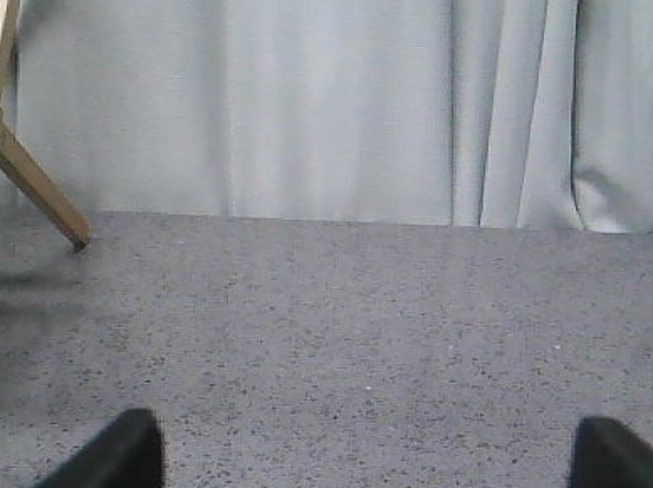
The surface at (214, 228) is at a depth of 705 mm.
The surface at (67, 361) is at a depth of 522 mm.
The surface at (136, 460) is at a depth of 106 mm.
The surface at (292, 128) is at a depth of 700 mm.
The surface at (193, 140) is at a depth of 705 mm.
